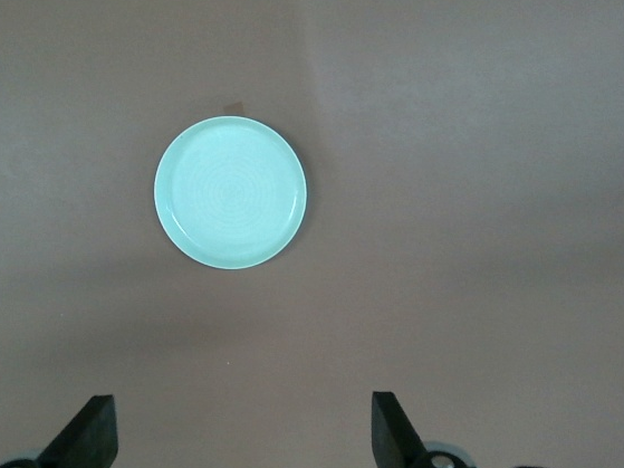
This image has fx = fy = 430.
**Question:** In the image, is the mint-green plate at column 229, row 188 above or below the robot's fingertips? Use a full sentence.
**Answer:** The mint-green plate at column 229, row 188 appears above the robot's fingertips in the image.

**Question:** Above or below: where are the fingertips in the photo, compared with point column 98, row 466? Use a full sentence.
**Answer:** In the photo, the fingertips are above point column 98, row 466.

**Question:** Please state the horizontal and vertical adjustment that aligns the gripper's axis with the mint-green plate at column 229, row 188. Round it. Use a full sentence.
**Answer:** To center the mint-green plate at column 229, row 188 on the tool axis, the gripper moves 0.05 m left and 0.09 m up.

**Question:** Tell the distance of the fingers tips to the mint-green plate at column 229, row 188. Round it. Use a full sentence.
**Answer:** Distance from the claw tips to the mint-green plate at column 229, row 188 is estimated at 0.40 m.

